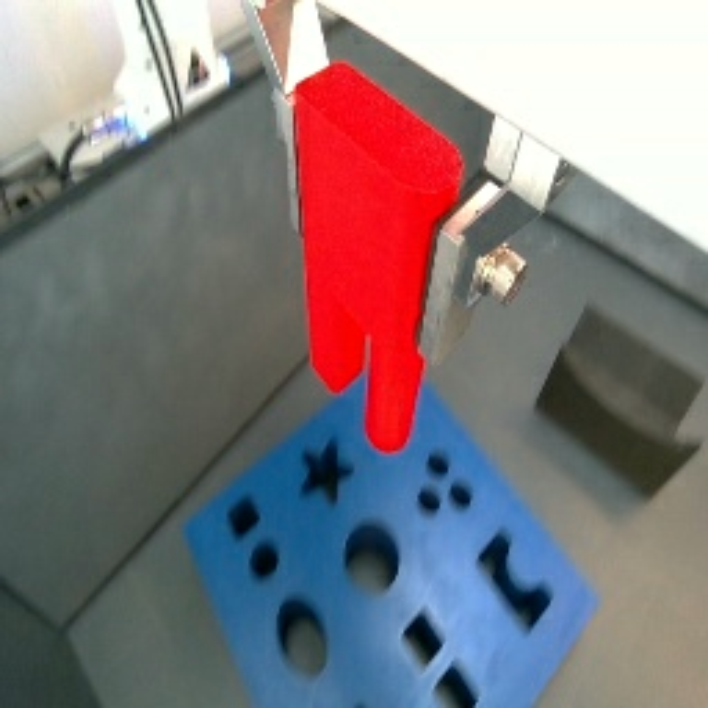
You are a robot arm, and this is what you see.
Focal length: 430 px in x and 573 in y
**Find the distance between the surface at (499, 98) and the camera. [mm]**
77 mm

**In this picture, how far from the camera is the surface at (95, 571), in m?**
0.362 m

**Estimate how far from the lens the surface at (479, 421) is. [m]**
0.444 m

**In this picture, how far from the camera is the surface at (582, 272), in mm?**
544 mm

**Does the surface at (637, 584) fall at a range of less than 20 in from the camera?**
yes

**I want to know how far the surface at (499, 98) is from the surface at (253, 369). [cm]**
38.7 cm

